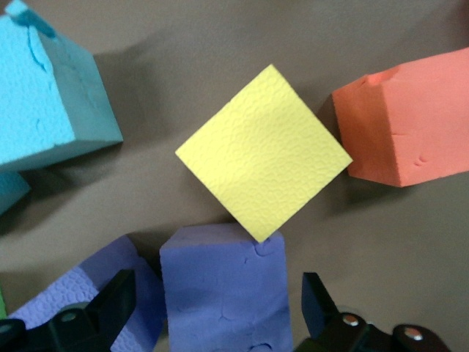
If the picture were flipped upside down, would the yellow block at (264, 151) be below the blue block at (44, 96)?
No
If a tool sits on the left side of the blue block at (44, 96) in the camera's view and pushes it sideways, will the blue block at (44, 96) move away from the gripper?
No
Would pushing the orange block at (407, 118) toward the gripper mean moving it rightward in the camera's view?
No
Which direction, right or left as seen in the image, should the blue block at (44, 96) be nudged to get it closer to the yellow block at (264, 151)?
Right
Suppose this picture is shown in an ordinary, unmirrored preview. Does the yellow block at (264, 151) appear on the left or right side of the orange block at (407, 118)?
Left
